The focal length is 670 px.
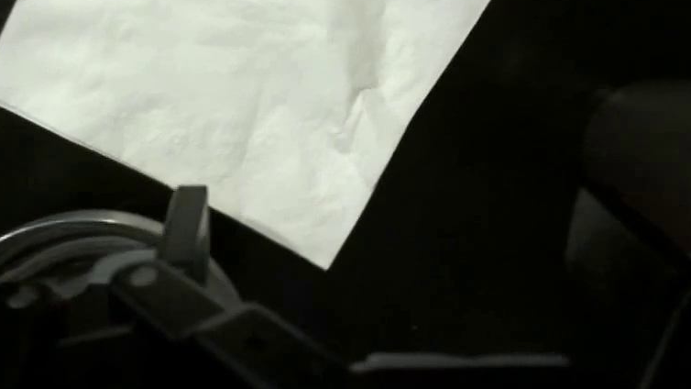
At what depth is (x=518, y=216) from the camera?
322 millimetres

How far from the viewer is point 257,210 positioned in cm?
29.2

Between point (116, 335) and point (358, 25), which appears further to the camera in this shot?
point (358, 25)

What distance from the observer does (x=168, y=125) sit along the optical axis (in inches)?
10.73

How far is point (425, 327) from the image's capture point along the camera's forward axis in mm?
329

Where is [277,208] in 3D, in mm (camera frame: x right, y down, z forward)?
(-30, 6, 294)

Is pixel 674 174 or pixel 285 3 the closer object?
pixel 674 174

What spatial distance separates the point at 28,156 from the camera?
267 millimetres

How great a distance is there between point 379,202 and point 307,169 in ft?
0.12

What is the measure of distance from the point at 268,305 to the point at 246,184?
0.06 m

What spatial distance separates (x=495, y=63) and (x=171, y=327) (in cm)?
23.2

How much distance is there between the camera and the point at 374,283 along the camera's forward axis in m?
0.32

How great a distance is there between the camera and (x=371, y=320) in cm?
32.2

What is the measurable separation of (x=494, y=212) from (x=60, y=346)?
24.3cm

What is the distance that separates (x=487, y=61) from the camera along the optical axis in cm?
29.7

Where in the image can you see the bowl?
(21, 251)

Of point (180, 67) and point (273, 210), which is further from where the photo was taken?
point (273, 210)

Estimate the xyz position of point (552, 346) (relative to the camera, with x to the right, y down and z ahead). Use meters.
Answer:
(0.098, 0.072, 0.347)

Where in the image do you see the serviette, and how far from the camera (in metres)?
(235,20), 0.266 metres
